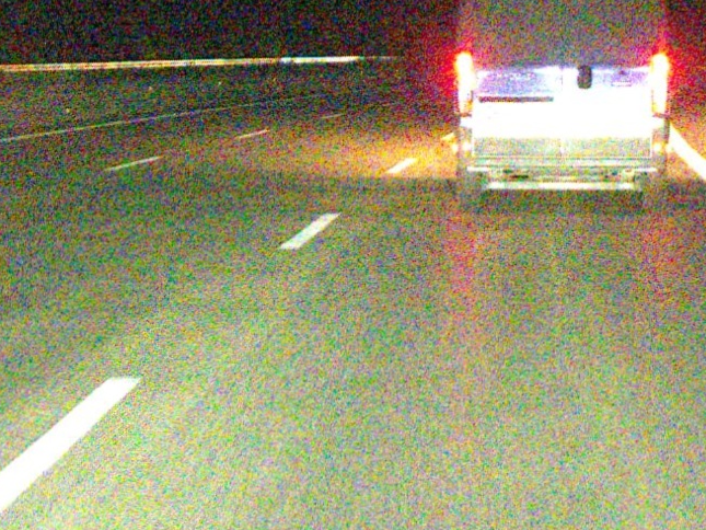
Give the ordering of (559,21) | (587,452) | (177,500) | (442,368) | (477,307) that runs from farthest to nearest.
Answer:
(559,21)
(477,307)
(442,368)
(587,452)
(177,500)

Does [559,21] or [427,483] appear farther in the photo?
[559,21]

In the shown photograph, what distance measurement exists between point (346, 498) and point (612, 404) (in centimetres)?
351

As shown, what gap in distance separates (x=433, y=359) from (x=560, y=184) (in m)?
16.5

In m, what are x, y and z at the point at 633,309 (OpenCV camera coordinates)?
(1.63, 0.26, 21.88)

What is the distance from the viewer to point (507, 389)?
55.2 feet

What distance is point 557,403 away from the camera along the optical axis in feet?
52.5

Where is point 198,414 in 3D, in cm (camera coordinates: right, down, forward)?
(-64, 61, 1557)

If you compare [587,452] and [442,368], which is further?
[442,368]

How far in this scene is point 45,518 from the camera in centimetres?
1211

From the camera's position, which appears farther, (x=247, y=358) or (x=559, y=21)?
(x=559, y=21)

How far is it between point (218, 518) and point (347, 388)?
4683 millimetres

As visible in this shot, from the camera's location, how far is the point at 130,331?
784 inches

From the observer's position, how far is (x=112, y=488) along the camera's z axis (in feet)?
42.8

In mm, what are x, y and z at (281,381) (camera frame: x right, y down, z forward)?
(-319, 521, 16978)

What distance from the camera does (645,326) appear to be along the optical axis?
2042 centimetres

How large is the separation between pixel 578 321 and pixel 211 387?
448cm

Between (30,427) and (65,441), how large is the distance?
61cm

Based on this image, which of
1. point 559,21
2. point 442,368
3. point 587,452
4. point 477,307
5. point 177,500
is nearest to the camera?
point 177,500

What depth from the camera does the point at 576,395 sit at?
16513 millimetres

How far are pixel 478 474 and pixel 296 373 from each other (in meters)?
3.98

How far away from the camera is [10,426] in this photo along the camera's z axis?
15.0 m

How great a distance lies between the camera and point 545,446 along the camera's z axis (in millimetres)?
14330
